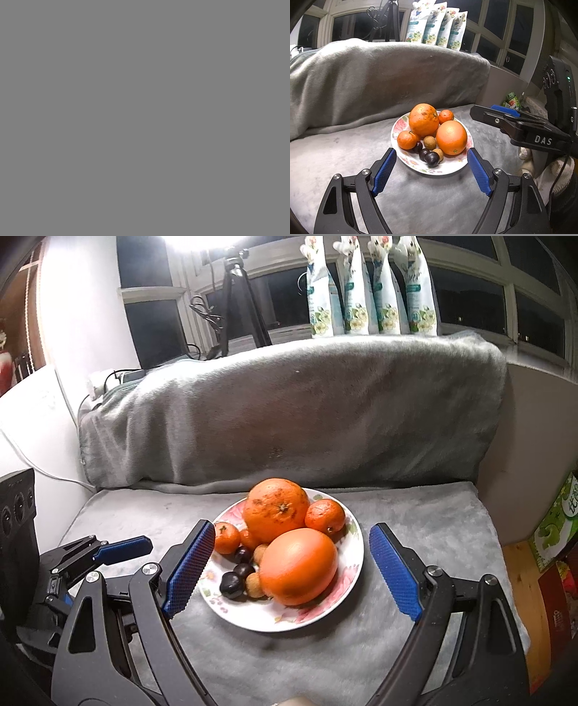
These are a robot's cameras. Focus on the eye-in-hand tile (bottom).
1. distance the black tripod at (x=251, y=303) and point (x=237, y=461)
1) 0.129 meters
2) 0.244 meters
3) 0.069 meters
2)
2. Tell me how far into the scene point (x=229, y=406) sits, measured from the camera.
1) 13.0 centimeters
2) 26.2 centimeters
2)
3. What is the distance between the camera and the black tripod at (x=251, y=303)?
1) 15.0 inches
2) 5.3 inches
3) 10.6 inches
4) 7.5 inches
3)
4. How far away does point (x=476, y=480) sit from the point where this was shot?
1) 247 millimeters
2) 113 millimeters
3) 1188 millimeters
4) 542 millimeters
1)
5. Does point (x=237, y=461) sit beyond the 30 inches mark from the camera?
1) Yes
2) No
2)
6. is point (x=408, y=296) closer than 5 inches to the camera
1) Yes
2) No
2)
